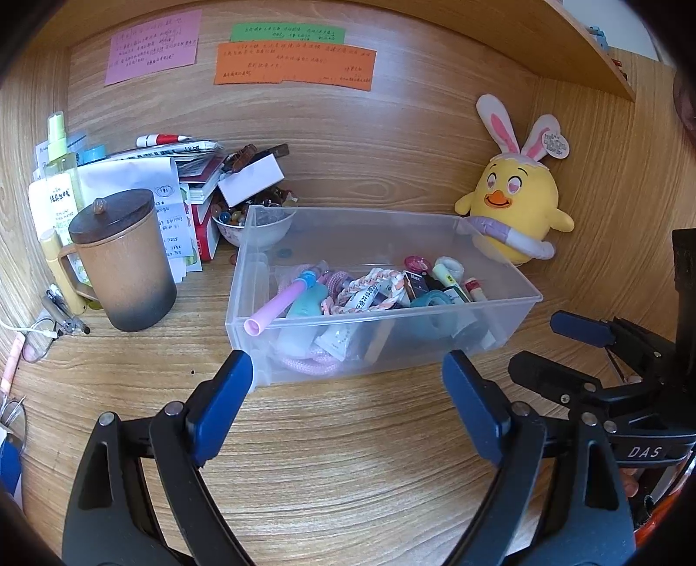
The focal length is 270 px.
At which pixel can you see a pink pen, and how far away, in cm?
(282,303), 14.9 cm

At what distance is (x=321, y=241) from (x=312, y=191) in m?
0.118

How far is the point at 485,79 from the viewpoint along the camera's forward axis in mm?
300

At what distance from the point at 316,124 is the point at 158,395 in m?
0.354

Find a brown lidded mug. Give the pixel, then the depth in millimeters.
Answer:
[123, 266], 158 millimeters

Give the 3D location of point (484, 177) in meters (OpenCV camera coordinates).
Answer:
(0.219, -0.166, 0.364)

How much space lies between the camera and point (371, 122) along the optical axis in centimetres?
32.7

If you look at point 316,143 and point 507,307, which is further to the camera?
point 316,143

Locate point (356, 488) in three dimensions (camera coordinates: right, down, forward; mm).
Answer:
(5, 131, 133)

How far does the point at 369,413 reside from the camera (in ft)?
0.591

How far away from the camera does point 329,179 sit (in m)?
0.365

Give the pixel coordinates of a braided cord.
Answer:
[370, 283]

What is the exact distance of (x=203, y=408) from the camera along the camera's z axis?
2.64 inches

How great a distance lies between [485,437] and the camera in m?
0.064

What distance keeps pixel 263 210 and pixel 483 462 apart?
0.299 m

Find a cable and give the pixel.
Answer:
(51,334)

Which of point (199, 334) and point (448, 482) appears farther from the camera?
point (199, 334)

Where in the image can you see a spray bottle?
(58, 148)

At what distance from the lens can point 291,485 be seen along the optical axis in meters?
0.129

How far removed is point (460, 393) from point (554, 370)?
0.059m

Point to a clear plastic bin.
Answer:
[260,244]

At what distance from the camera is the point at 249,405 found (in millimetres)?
171

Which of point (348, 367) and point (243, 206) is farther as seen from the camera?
point (243, 206)
